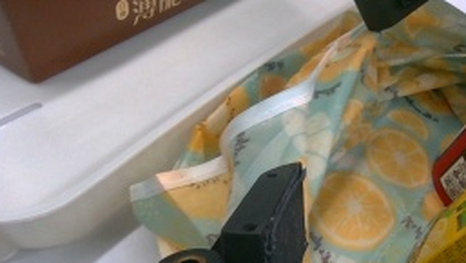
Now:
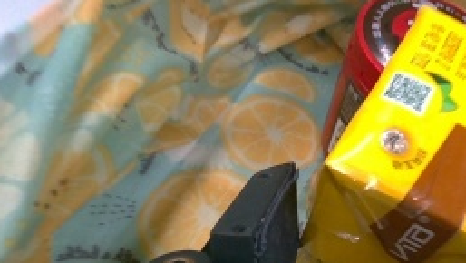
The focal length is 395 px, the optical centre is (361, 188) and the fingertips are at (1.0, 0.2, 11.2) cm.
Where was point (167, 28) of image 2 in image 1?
[365, 71]
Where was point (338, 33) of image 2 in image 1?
[452, 93]
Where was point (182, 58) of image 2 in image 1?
[372, 94]
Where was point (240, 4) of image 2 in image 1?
[392, 59]
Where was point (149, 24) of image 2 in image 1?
[361, 68]
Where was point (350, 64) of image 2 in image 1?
out of view
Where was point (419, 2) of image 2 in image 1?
out of view
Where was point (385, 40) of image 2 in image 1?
out of view
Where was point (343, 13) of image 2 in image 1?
[460, 79]
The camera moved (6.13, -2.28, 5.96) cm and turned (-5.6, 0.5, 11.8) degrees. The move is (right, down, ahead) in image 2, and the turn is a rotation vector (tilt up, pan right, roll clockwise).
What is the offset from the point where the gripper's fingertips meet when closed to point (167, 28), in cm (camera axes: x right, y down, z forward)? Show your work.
In image 1: (365, 71)
Lens distortion: small
With the camera's turn undone = (365, 71) rotated by (5.6, -0.5, -11.8) degrees = (333, 30)
Parallax in x = 333 − 167 = 166 px
Pixels from centre = 333 − 361 = -28 px
Depth = (focal length × move right − pixels from centre × move ahead) ÷ parallax = (395 × 6.13 − (-28) × 5.96) ÷ 166 = (2421.35 − (-166.88)) ÷ 166 = 2588.23 ÷ 166 = 15.6 cm
Right of the camera = (x − centre x) × depth ÷ focal length = (167 − 361) × 15.6 ÷ 395 = -7.7 cm
Down from the camera = (y − centre y) × depth ÷ focal length = (28 − 188) × 15.6 ÷ 395 = -6.3 cm
From the fingertips = (right, down, depth) − fingertips = (-7.7, -6.3, 15.6) − (1.0, 0.2, 11.2) = (-8.7, -6.5, 4.4) cm
Between the fingers? no
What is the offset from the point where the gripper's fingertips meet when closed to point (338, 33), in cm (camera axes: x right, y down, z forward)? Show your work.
In image 1: (452, 93)
Lens distortion: small
With the camera's turn undone = (452, 93) rotated by (5.6, -0.5, -11.8) degrees = (425, 35)
Parallax in x = 425 − 338 = 87 px
Pixels from centre = 425 − 361 = 64 px
Depth = (focal length × move right − pixels from centre × move ahead) ÷ parallax = (395 × 6.13 − 64 × 5.96) ÷ 87 = (2421.35 − 381.44) ÷ 87 = 2039.91 ÷ 87 = 23.4 cm
Right of the camera = (x − centre x) × depth ÷ focal length = (338 − 361) × 23.4 ÷ 395 = -1.4 cm
Down from the camera = (y − centre y) × depth ÷ focal length = (33 − 188) × 23.4 ÷ 395 = -9.2 cm
From the fingertips = (right, down, depth) − fingertips = (-1.4, -9.2, 23.4) − (1.0, 0.2, 11.2) = (-2.4, -9.4, 12.2) cm
Between the fingers? no
